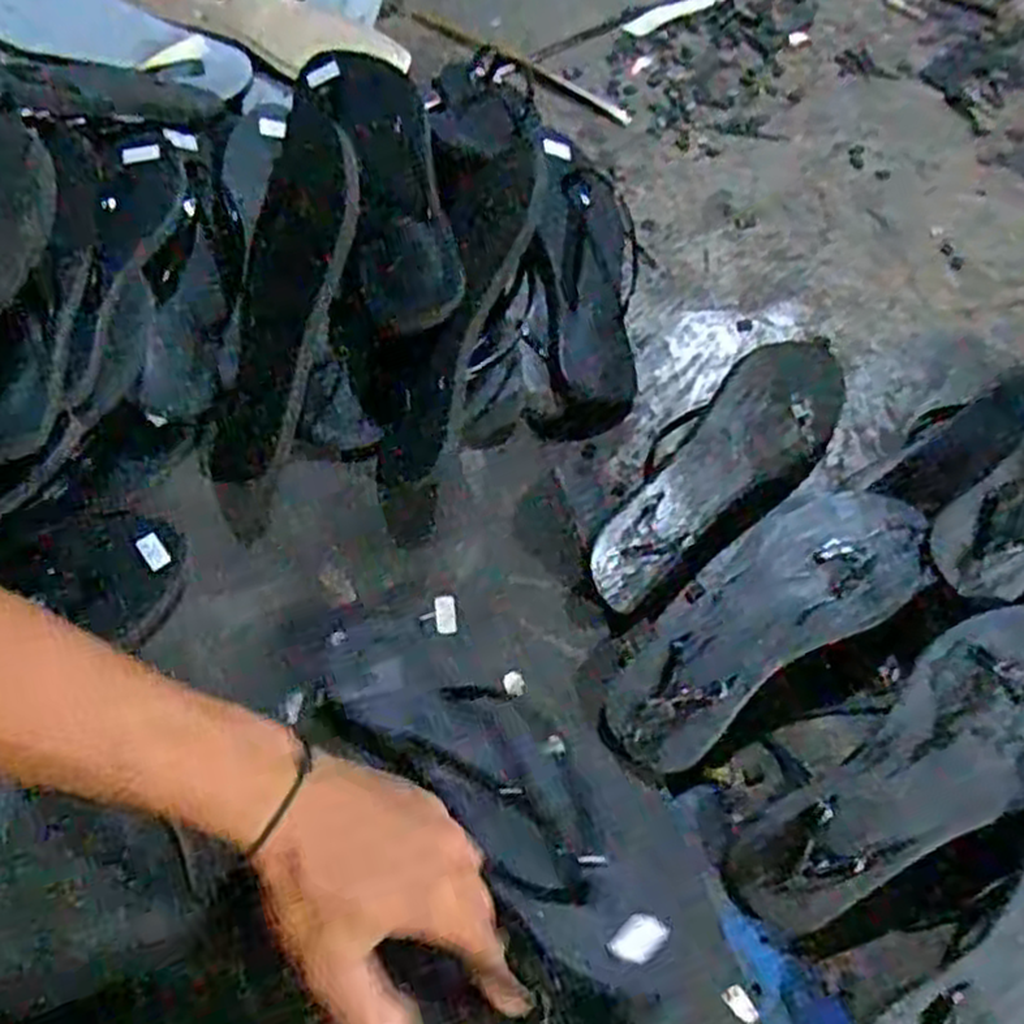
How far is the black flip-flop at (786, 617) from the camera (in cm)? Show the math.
Edges: (613, 739), (915, 509)
Real size ≈ 23.8 cm
Size in pixels = √((915 − 613)² + (739 − 509)²) = 380 px
Focal length ≈ 910 px
Depth = focal length × real size ÷ size in pixels = 910 × 23.8 ÷ 380 = 57.0 cm
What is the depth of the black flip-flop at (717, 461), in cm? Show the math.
Edges: (592, 582), (838, 359)
Real size ≈ 22.7 cm
Size in pixels = √((838 − 592)² + (582 − 359)²) = 332 px
Depth = focal length × real size ÷ size in pixels = 910 × 22.7 ÷ 332 = 62.2 cm
